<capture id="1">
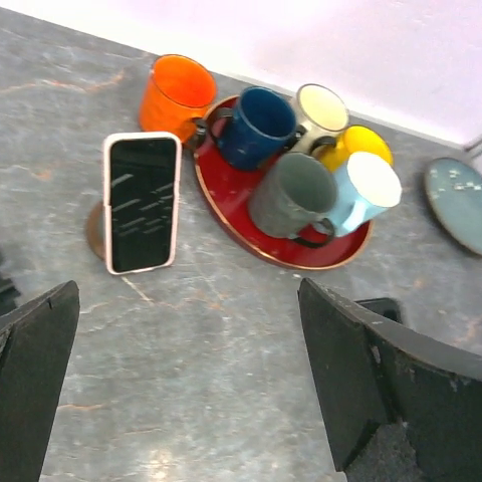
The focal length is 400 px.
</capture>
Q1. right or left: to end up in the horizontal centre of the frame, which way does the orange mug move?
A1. right

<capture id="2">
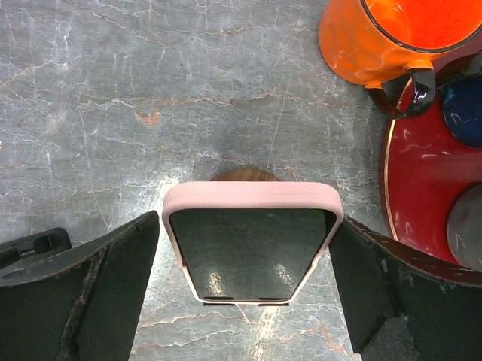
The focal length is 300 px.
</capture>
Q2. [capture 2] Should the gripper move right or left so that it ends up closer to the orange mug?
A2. right

